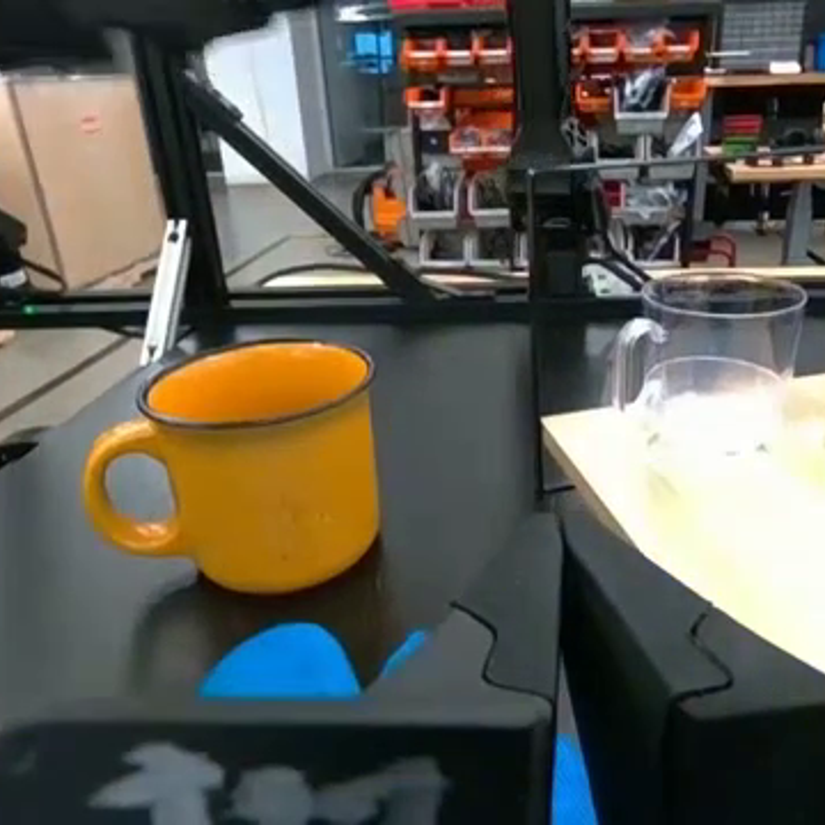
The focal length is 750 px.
estimated width of the yellow mug at (253,427) (cm): 12.9
depth at the yellow mug at (253,427) (cm): 31.0
